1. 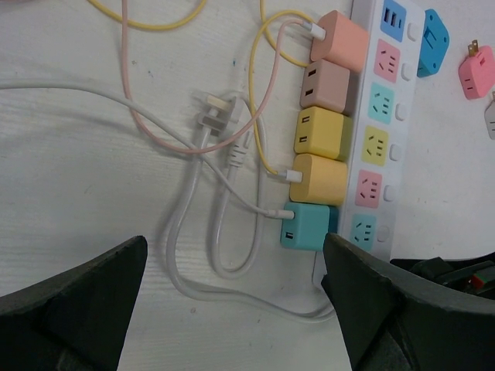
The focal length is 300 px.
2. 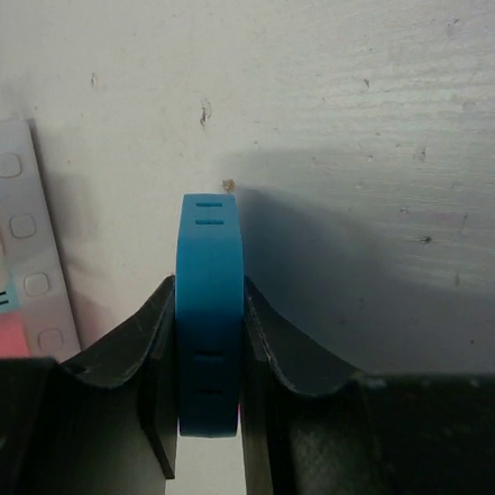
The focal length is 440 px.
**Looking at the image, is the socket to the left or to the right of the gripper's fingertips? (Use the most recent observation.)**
Left

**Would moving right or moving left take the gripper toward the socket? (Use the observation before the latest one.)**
Right

